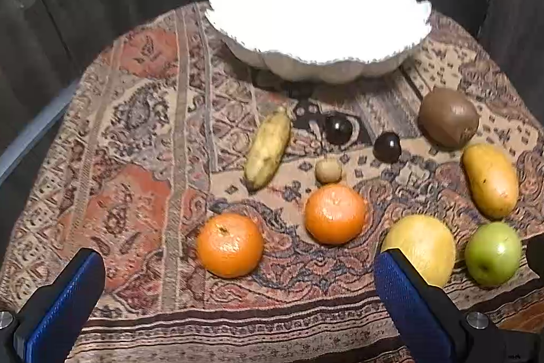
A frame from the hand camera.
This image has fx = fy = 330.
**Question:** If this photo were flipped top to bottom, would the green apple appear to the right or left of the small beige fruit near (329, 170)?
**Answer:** right

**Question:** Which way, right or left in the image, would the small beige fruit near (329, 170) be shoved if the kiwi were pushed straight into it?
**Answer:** left

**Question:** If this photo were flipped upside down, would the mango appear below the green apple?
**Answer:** yes

